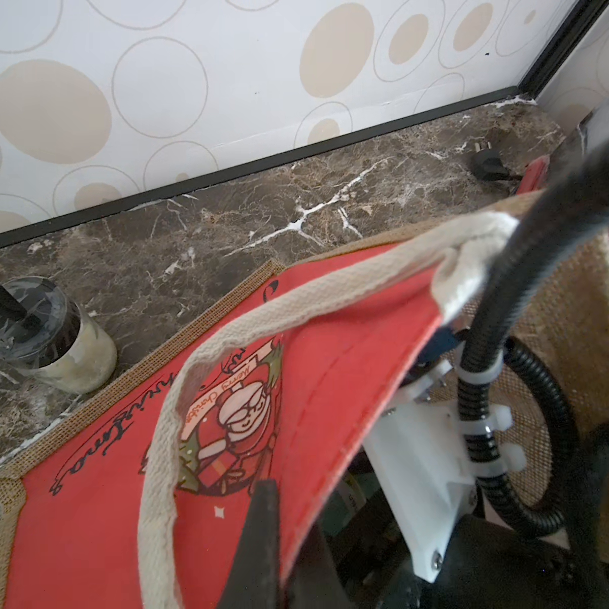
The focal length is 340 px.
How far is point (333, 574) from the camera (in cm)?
6.3
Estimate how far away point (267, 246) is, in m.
0.422
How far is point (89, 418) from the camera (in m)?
0.320
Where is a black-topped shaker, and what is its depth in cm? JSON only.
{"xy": [44, 337], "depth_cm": 24.3}
